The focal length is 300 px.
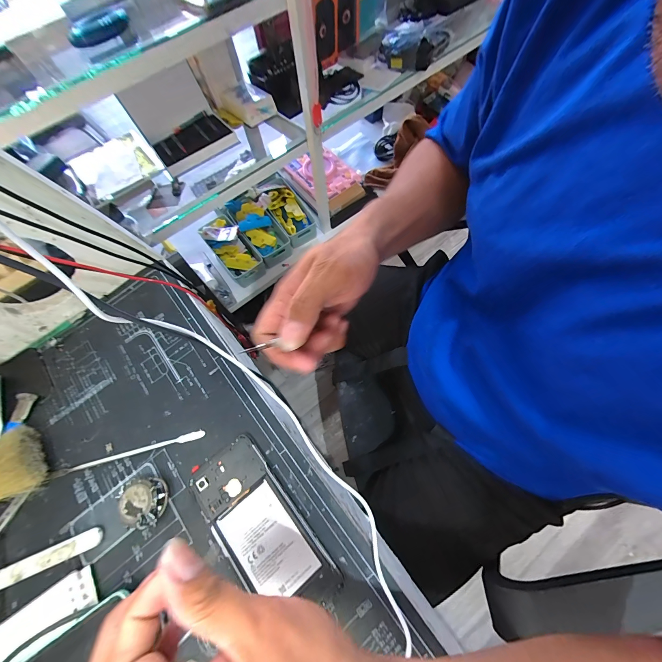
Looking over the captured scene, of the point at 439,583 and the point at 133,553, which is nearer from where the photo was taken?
the point at 133,553

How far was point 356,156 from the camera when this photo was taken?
3.610ft

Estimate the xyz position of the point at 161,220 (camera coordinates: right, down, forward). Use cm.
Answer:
(-38.3, -25.1, 67.1)

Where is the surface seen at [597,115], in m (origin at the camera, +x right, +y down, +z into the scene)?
(0.143, -0.116, 0.160)

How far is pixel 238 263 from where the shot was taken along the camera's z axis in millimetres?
879

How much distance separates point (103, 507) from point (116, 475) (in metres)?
0.029

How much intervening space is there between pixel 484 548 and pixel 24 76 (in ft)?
3.140

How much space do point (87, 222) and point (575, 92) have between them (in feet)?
1.358

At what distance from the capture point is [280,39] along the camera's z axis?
0.794 meters

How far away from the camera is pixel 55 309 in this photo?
0.347 meters

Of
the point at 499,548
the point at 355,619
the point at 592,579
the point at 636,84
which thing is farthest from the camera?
the point at 499,548

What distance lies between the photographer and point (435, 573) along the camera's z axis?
1.365 feet

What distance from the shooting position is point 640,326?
0.494ft

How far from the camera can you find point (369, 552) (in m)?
0.262

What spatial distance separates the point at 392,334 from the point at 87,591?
1.488ft

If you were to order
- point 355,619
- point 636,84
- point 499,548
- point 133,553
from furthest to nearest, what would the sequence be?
point 499,548
point 133,553
point 355,619
point 636,84

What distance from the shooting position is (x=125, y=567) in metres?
0.269

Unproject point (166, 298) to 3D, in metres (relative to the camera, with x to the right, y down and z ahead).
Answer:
(-0.205, -0.040, 0.368)

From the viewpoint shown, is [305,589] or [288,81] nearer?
[305,589]

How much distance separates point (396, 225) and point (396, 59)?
2.532 feet

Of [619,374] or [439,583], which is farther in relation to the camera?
[439,583]

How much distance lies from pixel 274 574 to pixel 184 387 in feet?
0.653

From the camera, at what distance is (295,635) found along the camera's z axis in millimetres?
150
